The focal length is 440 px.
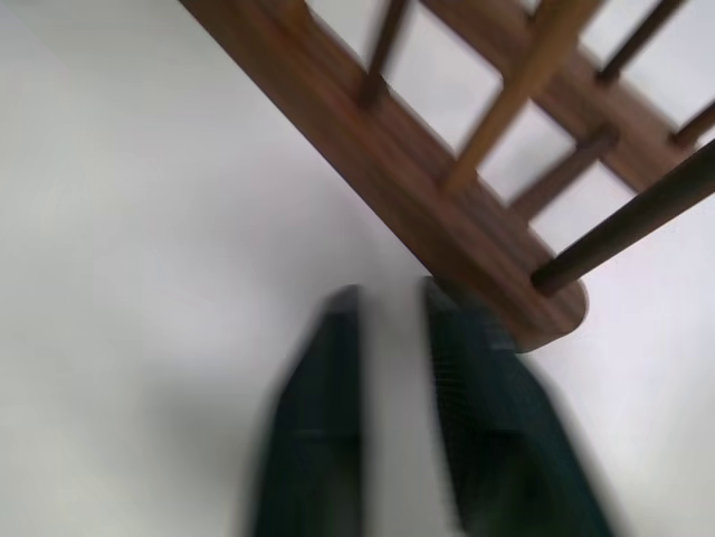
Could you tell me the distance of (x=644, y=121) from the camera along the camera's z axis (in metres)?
0.188

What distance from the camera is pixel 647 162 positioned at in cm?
18.3

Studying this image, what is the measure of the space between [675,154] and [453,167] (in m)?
0.132

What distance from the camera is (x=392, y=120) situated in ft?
0.429

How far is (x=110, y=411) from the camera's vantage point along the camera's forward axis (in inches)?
4.12

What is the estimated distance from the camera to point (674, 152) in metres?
0.182

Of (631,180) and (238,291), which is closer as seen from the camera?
(238,291)

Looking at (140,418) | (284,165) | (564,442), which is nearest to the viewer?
(564,442)

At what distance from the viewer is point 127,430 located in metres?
0.103

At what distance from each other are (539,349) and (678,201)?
0.063 m

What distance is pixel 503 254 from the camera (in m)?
0.112

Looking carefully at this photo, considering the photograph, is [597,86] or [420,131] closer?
[420,131]

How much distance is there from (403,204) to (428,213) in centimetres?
1.1

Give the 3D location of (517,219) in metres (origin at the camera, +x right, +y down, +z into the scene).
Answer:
(0.045, -0.013, 0.118)

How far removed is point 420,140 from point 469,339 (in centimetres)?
7.6

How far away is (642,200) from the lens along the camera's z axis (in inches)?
3.01

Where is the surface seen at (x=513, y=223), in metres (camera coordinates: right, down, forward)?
(0.043, -0.012, 0.118)

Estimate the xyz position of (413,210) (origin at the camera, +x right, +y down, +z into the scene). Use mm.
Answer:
(18, -16, 126)

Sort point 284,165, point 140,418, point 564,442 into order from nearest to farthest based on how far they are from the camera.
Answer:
point 564,442 → point 140,418 → point 284,165

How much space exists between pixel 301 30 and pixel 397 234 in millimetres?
76

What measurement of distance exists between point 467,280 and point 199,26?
14.3cm

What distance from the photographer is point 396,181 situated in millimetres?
127

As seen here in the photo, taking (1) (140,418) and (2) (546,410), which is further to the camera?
(1) (140,418)
